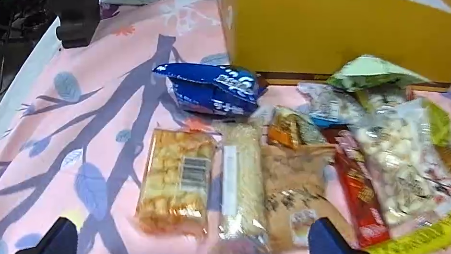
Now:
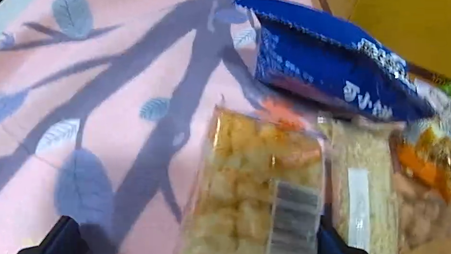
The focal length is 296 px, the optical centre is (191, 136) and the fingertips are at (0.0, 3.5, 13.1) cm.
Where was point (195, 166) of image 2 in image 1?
[146, 159]
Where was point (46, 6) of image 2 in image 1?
[49, 83]
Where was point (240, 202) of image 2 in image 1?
[167, 169]
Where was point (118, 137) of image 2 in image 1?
[105, 153]
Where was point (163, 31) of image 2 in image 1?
[124, 90]
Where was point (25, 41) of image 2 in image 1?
[41, 107]
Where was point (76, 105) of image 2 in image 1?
[79, 141]
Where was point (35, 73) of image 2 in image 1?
[51, 126]
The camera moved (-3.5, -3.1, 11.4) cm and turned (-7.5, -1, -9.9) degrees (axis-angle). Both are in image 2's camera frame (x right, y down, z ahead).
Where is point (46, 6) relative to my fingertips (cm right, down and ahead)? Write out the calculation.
In image 1: (49, 83)
Lens distortion: too large to triangulate
Estimated depth ≈ 17.6 cm
Right of the camera ≈ -10.2 cm
Down from the camera ≈ -9.2 cm
Offset = (right, down, depth) - fingertips = (-10.2, -9.2, 17.6) - (0.0, 3.5, 13.1) = (-10.2, -12.7, 4.5) cm
Is that point where the fingertips would close? no
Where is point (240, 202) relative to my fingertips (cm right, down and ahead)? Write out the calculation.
In image 1: (167, 169)
Lens distortion: small
Without the rotation = (167, 169) rotated by (7.5, 1, 9.9) degrees = (170, 126)
Shift in y = 126 - 202 = -76 px
Pixels from centre = 126 - 136 = -10 px
Depth = (focal length * move down - pixels from centre * move ahead) / shift = (296 * (-3.1) - (-10) * 11.4) / (-76) = (-917.6 - (-114)) / (-76) = -803.6 / (-76) = 10.6 cm
Right of the camera = (x - centre x) * depth / focal length = (240 - 191) * 10.6 / 296 = 1.8 cm
Down from the camera = (y - centre y) * depth / focal length = (202 - 136) * 10.6 / 296 = 2.4 cm
Offset = (right, down, depth) - fingertips = (1.8, 2.4, 10.6) - (0.0, 3.5, 13.1) = (1.8, -1.1, -2.5) cm
Is that point where the fingertips would close? maybe
